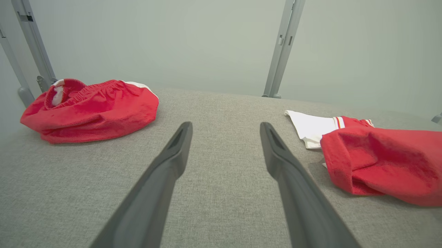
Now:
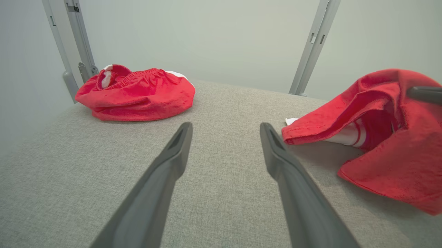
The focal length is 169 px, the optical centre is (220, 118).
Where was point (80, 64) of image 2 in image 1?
[38, 77]
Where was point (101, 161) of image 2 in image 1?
[47, 193]
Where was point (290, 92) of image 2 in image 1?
[264, 94]
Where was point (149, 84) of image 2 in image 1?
[106, 99]
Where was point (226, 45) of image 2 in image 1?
[197, 50]
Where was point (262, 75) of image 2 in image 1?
[235, 79]
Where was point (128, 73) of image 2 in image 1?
[82, 87]
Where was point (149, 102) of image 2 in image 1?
[103, 119]
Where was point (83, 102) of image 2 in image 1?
[28, 124]
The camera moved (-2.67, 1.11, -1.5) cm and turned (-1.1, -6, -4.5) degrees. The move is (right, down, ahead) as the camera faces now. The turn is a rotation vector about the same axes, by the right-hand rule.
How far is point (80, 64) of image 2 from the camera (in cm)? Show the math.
Same point in image 1: (38, 77)
Lens distortion: too large to triangulate
Estimated depth ≈ 80.3 cm
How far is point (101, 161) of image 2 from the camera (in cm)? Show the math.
Same point in image 1: (47, 193)
Lens distortion: too large to triangulate
Estimated depth ≈ 22.1 cm
